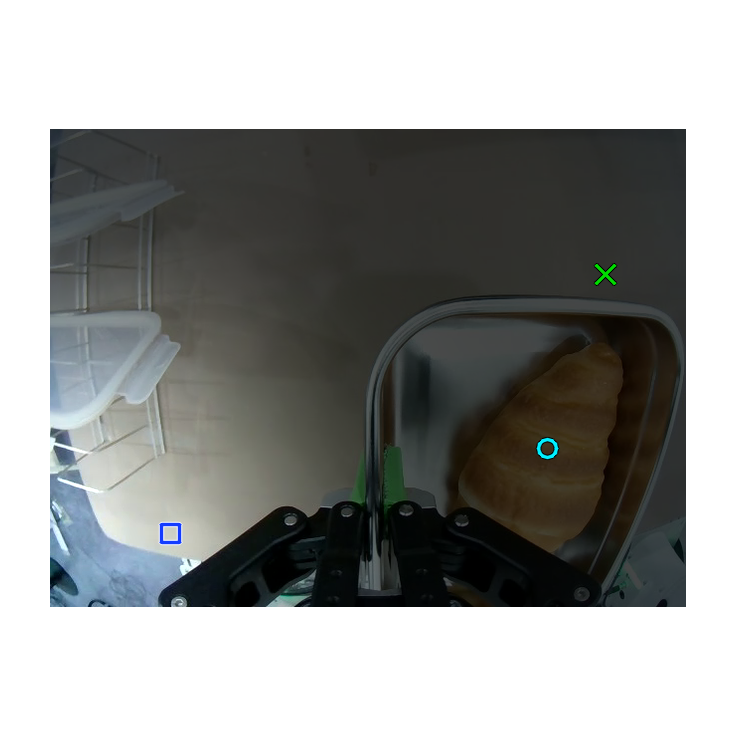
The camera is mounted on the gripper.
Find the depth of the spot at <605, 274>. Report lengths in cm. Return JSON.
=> {"value_cm": 28.8}
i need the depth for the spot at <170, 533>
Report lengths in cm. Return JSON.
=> {"value_cm": 35.2}
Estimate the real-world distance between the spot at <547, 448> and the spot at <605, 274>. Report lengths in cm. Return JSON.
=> {"value_cm": 24.6}
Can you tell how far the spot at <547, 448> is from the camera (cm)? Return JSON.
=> {"value_cm": 14.0}
